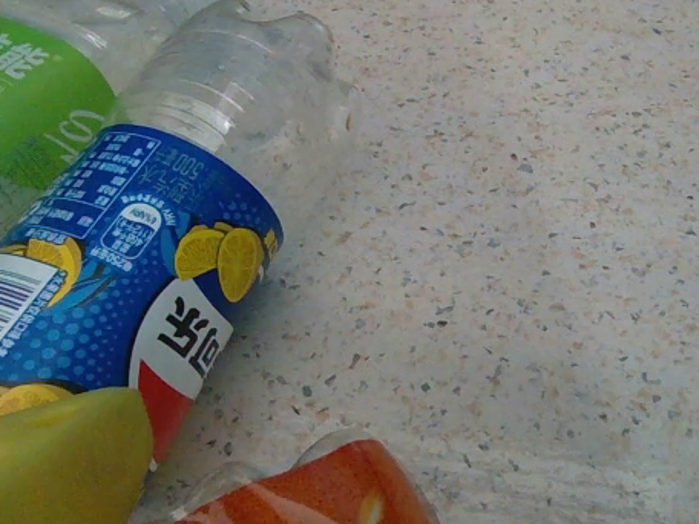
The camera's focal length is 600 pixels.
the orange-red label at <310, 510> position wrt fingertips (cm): left 2, down 2, back 0
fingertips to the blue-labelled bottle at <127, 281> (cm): 8
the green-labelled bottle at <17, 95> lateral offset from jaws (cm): left 12
